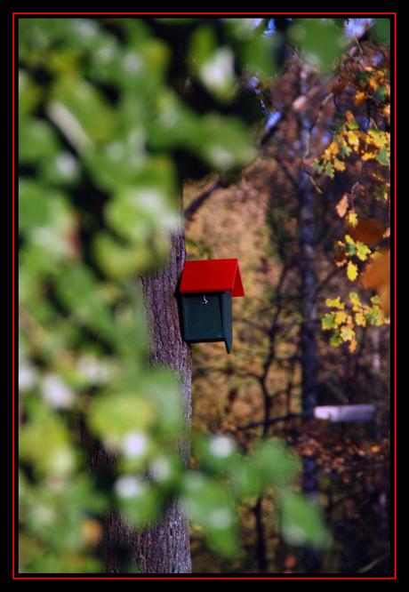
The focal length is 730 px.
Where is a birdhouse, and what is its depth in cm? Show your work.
Location: (209, 300)
Endpoints: (205, 341), (213, 260)
Size in the image = √((213 - 205)² + (341 - 260)²) = 81 px
True size ≈ 25.9 cm
Distance = focal length · true size / size in the image = 730 · 25.9 / 81 = 233.4 cm
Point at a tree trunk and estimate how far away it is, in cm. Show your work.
Location: (176, 357)
Endpoints: (147, 571), (181, 229)
Size in the image = √((181 - 147)² + (571 - 229)²) = 344 px
True size ≈ 98.7 cm
Distance = focal length · true size / size in the image = 730 · 98.7 / 344 = 209.5 cm
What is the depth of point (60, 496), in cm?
117.1
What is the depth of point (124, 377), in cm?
114.8
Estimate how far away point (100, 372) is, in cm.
116.1
